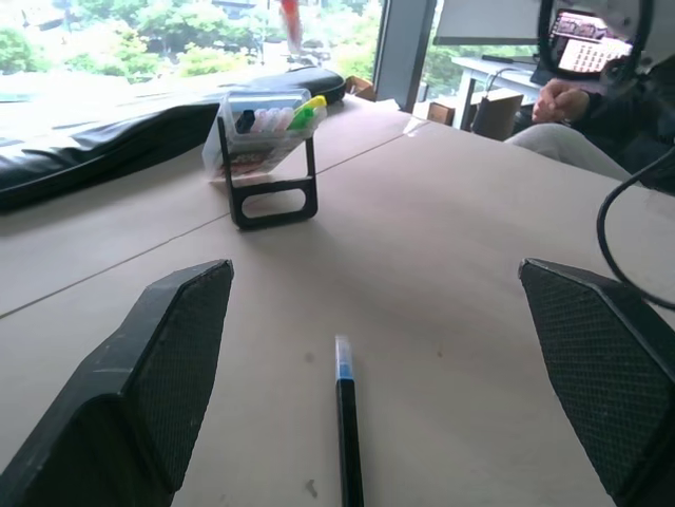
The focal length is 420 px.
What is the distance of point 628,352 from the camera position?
0.064m

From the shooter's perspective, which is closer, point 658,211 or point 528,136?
point 658,211

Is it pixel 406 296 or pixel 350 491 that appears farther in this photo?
pixel 406 296

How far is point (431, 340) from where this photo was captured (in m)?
0.257

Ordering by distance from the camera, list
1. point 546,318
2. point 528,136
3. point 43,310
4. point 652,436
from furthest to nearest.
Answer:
point 528,136, point 43,310, point 546,318, point 652,436

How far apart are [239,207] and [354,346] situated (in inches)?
5.97

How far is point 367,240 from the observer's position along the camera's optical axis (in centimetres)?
35.0

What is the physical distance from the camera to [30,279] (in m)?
0.258

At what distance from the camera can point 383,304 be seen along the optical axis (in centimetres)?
28.2

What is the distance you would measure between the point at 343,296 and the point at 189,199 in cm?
17.9

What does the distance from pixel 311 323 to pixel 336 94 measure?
49.2 cm

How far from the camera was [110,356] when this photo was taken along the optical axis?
61 mm

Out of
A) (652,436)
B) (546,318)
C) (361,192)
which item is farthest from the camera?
(361,192)

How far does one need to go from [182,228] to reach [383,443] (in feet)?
0.747

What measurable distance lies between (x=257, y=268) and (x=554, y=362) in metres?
0.240

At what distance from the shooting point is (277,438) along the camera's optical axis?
193mm

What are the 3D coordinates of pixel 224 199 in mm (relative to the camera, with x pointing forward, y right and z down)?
(379, -103, -51)

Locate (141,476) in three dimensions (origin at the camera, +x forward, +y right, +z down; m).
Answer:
(0.062, -0.029, 0.033)

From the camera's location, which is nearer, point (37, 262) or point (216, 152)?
point (37, 262)

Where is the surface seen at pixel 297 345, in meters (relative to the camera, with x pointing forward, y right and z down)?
(0.241, -0.023, 0.052)

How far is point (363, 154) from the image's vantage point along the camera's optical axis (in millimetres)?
509

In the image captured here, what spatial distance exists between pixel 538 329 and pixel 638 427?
34 millimetres

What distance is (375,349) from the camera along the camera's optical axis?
24.6 centimetres
